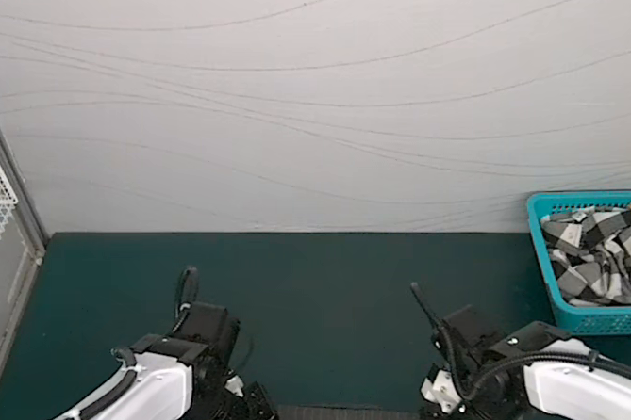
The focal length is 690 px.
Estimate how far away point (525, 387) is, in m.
0.67
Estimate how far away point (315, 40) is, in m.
0.97
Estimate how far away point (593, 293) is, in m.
1.08
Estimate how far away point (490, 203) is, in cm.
122.9
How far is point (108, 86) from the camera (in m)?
1.04
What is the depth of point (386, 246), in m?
1.22
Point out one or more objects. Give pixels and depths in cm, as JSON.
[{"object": "black white checkered shirt", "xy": [601, 254], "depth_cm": 112.0}]
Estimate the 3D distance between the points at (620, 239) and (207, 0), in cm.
71.3
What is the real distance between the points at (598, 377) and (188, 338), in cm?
42.6
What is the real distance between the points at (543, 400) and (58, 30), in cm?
82.3
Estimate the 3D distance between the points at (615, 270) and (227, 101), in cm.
66.4
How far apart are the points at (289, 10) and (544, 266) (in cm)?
53.3
